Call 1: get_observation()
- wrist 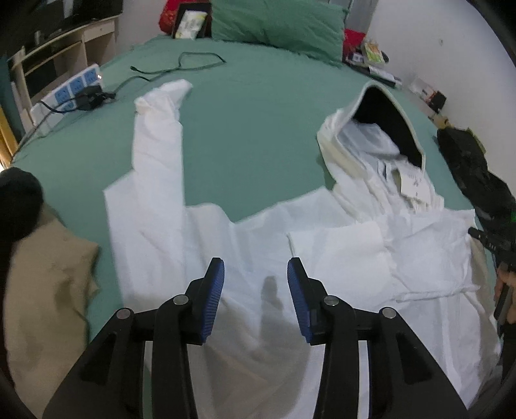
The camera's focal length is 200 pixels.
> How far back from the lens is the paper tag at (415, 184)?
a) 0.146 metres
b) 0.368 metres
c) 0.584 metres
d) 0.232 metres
d)
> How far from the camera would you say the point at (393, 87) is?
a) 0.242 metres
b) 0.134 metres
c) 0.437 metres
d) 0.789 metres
d)
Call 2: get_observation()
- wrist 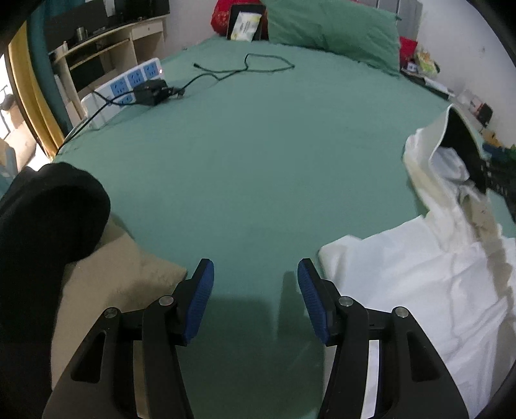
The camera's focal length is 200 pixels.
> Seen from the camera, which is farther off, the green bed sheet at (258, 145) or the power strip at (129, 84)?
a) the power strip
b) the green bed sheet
a)
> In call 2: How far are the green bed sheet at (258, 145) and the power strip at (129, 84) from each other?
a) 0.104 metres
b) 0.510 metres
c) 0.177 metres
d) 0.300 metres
d)
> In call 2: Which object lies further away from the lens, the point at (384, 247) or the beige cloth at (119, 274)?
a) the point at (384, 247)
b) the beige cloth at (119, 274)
a)
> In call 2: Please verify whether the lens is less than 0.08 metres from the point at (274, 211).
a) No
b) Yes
a)
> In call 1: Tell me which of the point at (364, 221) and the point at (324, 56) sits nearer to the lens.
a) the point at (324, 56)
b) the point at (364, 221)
b)
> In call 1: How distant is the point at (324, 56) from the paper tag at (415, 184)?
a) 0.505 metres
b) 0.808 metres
b)
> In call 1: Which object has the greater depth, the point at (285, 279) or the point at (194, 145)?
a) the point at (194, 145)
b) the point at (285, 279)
a)
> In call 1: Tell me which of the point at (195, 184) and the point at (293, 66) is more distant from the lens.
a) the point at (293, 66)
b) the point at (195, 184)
a)
